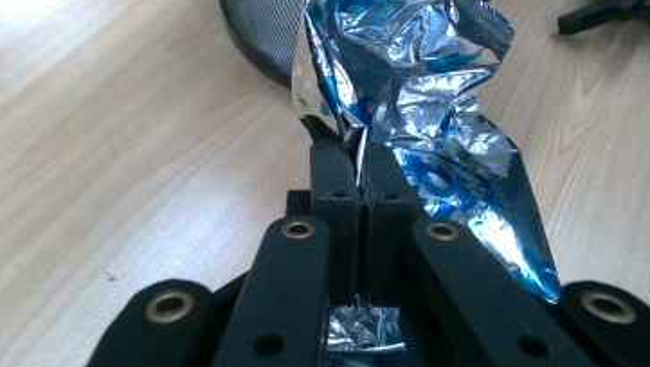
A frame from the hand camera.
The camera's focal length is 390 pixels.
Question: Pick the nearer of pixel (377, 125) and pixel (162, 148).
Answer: pixel (377, 125)

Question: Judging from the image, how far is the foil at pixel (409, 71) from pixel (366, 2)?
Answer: around 1 inch

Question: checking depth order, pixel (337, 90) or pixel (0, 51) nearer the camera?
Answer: pixel (337, 90)

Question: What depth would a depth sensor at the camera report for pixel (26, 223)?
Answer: around 9 inches

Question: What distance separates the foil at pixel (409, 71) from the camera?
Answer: around 5 inches

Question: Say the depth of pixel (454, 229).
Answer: around 3 inches

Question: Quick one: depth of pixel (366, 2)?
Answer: around 5 inches

